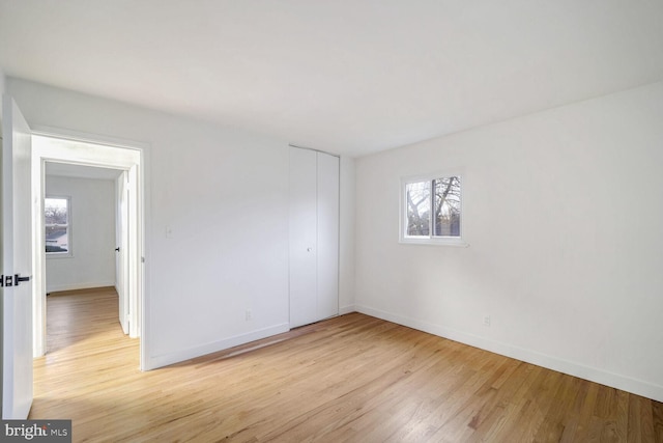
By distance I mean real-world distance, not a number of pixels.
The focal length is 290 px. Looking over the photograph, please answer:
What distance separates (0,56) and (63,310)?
4432mm

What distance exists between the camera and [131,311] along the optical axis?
12.1 ft

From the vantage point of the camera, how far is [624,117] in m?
2.47

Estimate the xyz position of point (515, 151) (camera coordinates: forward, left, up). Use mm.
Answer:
(3068, -1945, 734)

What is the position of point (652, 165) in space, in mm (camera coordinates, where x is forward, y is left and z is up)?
(2350, -2597, 453)

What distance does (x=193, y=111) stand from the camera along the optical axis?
2.89m

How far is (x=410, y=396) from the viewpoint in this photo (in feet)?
7.72

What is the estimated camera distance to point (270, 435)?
1.91 metres

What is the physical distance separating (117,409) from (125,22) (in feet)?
8.61

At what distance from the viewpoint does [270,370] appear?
2.79 metres

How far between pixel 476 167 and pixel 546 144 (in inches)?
27.1

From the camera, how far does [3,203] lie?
1682 millimetres

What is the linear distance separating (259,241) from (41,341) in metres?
2.49

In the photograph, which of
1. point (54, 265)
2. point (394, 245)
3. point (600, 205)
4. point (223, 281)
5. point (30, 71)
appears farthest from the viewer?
point (54, 265)

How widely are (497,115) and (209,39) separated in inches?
109

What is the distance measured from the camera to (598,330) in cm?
258

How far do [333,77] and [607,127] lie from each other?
2449 millimetres

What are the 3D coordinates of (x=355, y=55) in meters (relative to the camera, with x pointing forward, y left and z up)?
(1.97, -0.17, 1.12)

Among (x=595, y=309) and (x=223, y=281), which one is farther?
(x=223, y=281)

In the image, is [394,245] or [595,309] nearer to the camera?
[595,309]

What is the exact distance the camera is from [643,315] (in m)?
2.37

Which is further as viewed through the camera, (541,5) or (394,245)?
(394,245)

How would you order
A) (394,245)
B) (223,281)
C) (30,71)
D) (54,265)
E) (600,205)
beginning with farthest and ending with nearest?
(54,265) → (394,245) → (223,281) → (600,205) → (30,71)
